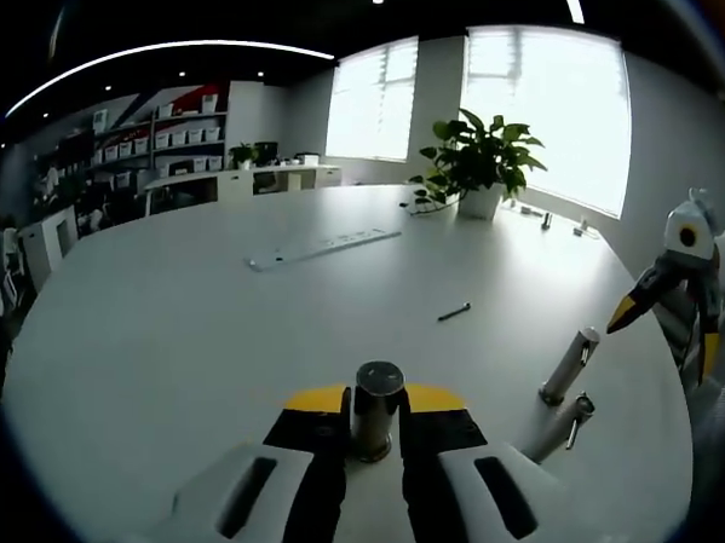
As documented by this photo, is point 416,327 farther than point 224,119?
No

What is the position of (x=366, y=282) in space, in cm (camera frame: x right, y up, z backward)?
(0.4, -1.3, -30.8)

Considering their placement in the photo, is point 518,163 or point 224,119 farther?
point 224,119

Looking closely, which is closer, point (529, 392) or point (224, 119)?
point (529, 392)

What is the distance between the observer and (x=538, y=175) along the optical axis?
1825 millimetres

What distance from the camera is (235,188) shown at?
242.7 centimetres

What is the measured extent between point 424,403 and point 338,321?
155 millimetres

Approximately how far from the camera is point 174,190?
11.054 ft

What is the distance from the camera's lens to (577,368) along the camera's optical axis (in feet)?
0.41

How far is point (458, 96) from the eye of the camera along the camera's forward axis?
6.880 ft

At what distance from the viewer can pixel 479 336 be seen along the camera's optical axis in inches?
8.77

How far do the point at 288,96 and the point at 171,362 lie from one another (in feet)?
19.56

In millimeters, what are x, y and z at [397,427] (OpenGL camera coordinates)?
(21, -97, -137)

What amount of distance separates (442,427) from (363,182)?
12.217 feet

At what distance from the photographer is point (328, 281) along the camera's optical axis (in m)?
0.30

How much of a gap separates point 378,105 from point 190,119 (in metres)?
3.57

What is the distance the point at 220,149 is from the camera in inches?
159.92
